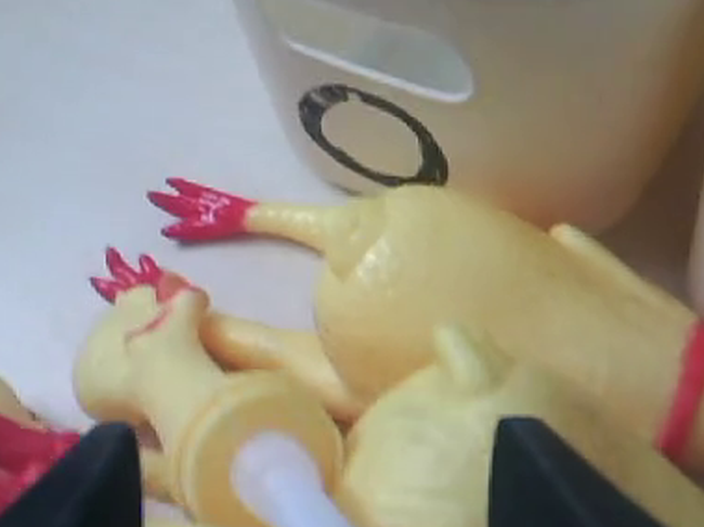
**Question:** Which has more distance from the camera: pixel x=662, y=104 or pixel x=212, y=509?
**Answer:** pixel x=662, y=104

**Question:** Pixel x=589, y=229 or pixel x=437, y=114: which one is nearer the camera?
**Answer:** pixel x=437, y=114

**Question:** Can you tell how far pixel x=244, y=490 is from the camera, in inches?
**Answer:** 7.9 inches

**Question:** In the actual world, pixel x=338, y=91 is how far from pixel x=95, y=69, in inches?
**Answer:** 7.5 inches

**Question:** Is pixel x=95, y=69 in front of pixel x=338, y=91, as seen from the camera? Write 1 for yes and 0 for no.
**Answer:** 0

